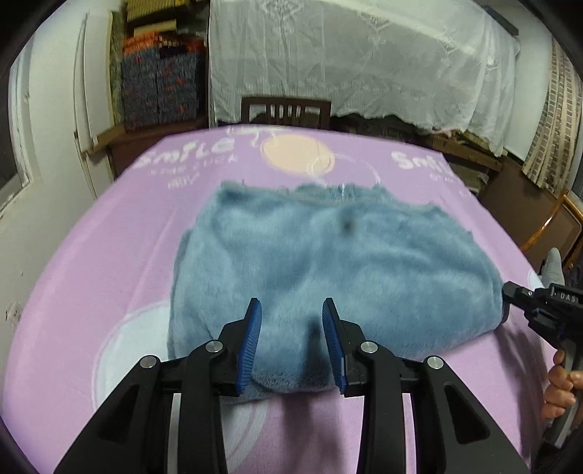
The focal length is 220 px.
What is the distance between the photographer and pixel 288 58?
711mm

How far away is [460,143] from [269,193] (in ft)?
4.439

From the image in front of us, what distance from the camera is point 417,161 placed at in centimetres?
53.1

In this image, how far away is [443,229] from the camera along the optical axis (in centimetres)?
22.3

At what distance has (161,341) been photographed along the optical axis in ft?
0.480

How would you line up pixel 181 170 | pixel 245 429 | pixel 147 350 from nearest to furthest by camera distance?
pixel 245 429 → pixel 147 350 → pixel 181 170

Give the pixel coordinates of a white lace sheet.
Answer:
[364, 62]

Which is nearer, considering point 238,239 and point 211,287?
point 211,287

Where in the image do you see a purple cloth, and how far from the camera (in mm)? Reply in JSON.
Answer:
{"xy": [120, 233], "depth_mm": 233}

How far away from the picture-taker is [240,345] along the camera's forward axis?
78 mm

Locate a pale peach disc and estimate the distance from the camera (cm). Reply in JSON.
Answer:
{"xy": [297, 155], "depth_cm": 43.8}

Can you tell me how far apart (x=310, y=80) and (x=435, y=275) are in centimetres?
99.3

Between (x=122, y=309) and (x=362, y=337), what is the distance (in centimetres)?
20.4

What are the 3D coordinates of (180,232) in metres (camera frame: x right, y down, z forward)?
(-0.136, -0.019, 0.245)

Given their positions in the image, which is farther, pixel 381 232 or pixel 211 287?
pixel 381 232

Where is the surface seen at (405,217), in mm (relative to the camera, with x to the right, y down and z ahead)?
(126, -33, 225)

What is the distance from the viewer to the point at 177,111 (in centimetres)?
94.8

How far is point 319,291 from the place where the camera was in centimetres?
15.7

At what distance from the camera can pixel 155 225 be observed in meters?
0.252

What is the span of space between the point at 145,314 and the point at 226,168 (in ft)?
0.977

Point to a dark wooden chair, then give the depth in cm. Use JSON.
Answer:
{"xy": [286, 111], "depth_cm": 74.8}
